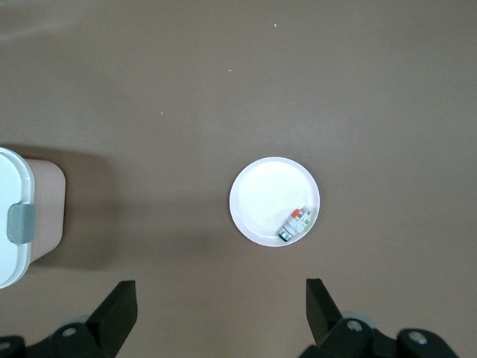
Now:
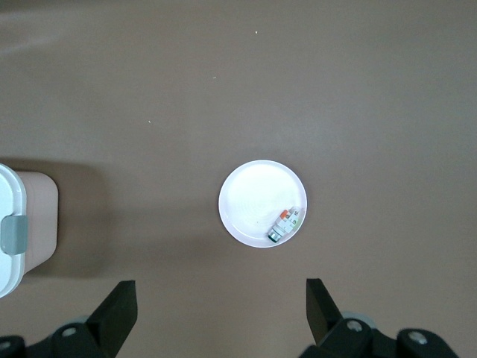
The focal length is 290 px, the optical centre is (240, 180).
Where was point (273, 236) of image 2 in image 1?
[283, 235]
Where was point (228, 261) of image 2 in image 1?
[236, 259]
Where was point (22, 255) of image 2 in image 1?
[29, 244]
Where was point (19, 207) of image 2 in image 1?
[27, 195]
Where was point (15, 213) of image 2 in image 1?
[23, 201]
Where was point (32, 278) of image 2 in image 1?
[37, 268]
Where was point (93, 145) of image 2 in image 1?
[103, 135]
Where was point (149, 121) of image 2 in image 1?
[161, 113]
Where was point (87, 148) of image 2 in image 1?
[97, 138]
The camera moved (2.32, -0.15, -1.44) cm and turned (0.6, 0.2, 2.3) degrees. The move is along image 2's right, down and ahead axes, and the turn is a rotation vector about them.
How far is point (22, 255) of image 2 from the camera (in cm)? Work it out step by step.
In image 1: (29, 244)
Lens distortion: small
With the camera's turn undone = (29, 244) rotated by (-0.6, -0.2, -2.3) degrees = (30, 256)
Parallax in x = 30 - 22 = 8 px, too small to triangulate
Depth by eye: about 49.1 cm
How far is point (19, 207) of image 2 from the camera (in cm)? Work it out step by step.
In image 1: (27, 195)
Lens distortion: small
With the camera's turn undone = (27, 195) rotated by (-0.6, -0.2, -2.3) degrees = (26, 207)
Parallax in x = 26 - 19 = 7 px, too small to triangulate
Depth by eye: about 47.9 cm
